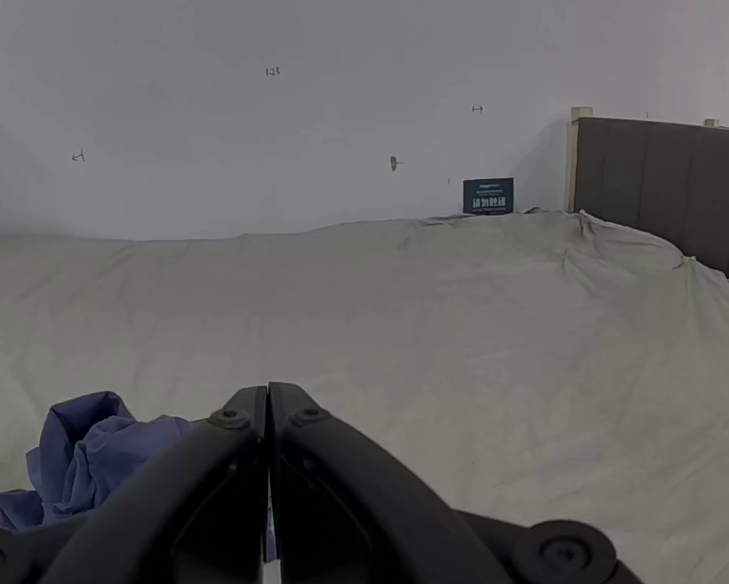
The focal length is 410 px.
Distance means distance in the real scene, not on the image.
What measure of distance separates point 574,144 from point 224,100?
3.552ft

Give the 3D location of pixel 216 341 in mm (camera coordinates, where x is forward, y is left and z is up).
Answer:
(592, 217, -80)

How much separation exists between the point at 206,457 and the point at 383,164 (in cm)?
118.3

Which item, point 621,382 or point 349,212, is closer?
point 621,382

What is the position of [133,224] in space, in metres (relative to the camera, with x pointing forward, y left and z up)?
(1.136, 0.716, 0.193)

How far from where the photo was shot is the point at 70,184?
1052 mm

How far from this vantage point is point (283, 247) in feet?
3.345

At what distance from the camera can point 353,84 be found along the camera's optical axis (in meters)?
1.075

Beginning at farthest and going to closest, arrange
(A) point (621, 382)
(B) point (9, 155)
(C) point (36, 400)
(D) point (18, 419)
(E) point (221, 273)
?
(B) point (9, 155) → (E) point (221, 273) → (A) point (621, 382) → (C) point (36, 400) → (D) point (18, 419)

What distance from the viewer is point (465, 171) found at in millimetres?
1227

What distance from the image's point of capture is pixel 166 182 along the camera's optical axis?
3.616 ft

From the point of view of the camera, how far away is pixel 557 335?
0.602 m

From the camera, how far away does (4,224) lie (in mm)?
1062

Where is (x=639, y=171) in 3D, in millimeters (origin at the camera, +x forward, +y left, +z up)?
(883, -709, 255)

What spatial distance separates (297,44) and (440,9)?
446mm

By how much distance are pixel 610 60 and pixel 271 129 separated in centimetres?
120.4

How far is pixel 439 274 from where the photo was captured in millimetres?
834

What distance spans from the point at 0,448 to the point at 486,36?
4.739 ft

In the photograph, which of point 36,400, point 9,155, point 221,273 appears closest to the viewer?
point 36,400

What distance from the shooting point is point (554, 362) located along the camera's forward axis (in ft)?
1.778

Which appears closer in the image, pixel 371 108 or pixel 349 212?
pixel 371 108

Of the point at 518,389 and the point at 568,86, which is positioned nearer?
the point at 518,389

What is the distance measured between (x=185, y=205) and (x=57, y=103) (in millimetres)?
556
